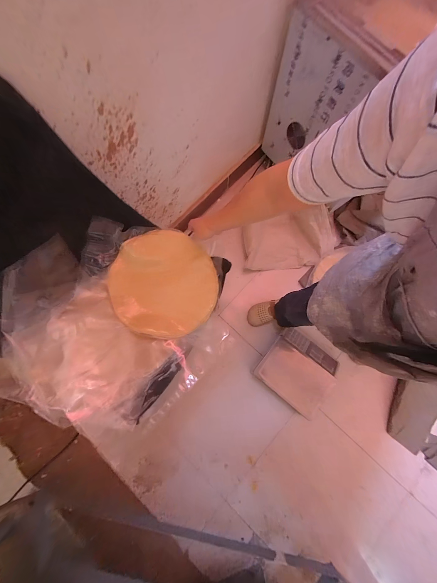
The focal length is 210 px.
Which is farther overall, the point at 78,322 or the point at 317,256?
the point at 317,256

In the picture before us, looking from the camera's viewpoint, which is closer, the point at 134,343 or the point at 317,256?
the point at 134,343

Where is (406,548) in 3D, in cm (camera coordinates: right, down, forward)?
(84.3, 115.2, 96.1)

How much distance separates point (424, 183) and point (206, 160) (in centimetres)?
99.7

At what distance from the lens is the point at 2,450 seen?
3.475ft

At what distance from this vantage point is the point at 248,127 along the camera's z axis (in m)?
1.08

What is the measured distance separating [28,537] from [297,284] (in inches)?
56.66

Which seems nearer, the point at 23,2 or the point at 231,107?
the point at 23,2

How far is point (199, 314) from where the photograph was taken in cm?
73.0

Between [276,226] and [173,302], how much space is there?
2.397 ft

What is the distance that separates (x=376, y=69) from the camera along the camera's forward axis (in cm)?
63.8

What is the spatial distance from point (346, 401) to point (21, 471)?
1606mm

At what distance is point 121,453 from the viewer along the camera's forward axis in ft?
3.43

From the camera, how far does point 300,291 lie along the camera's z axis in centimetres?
82.0

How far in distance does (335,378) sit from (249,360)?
413mm

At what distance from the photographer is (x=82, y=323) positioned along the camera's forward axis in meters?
0.66

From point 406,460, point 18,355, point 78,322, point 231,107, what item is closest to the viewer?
point 18,355

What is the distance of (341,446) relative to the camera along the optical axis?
3.396ft

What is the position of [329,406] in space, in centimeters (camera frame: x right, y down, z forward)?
(51.7, 53.3, 99.2)

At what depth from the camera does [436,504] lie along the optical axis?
1004 millimetres

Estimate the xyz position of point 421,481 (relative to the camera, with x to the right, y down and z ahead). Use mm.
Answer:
(967, 906, 1021)

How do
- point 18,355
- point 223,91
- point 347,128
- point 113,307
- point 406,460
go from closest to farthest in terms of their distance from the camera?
point 347,128, point 18,355, point 113,307, point 223,91, point 406,460

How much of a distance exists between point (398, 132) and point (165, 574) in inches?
61.34
